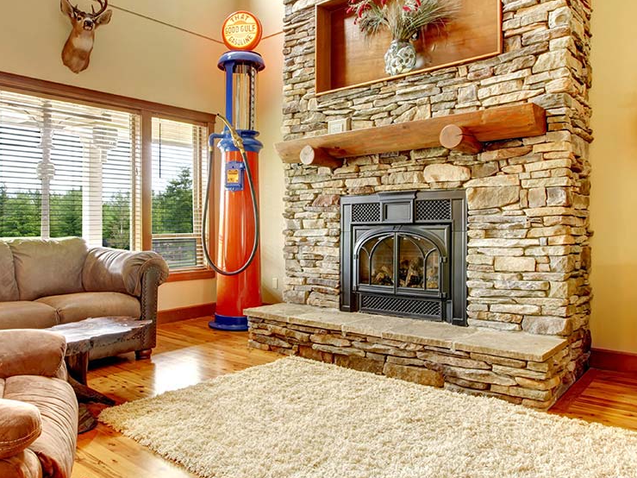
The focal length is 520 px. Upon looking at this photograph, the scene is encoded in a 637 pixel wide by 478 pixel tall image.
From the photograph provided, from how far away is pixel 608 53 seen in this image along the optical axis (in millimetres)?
3633

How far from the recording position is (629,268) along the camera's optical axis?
11.9 ft

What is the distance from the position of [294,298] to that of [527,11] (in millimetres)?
2750

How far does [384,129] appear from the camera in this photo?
3.66 metres

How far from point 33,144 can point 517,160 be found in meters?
3.78

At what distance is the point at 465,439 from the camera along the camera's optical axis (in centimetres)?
240

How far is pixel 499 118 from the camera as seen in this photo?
3205 millimetres

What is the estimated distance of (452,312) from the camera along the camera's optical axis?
3725 millimetres

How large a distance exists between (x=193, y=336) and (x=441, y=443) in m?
2.70

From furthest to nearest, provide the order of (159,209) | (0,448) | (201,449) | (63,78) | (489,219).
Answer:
(159,209), (63,78), (489,219), (201,449), (0,448)

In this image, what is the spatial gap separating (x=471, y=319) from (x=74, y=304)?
8.96ft

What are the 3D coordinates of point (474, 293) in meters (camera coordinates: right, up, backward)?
(1.03, -0.36, -3.59)

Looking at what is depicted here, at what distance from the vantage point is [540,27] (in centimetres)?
335

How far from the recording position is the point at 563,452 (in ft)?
7.57

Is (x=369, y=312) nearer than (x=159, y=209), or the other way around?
(x=369, y=312)

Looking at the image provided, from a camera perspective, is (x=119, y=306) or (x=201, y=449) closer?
(x=201, y=449)

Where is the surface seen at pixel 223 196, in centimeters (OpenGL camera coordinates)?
(-91, 40, -481)

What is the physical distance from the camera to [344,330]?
11.9 feet

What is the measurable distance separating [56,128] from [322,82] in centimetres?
237

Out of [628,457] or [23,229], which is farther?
[23,229]

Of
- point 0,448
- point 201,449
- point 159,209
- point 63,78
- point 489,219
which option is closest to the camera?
point 0,448

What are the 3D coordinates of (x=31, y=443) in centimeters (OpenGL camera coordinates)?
(-60, -43, -104)

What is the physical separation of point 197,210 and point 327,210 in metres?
1.78
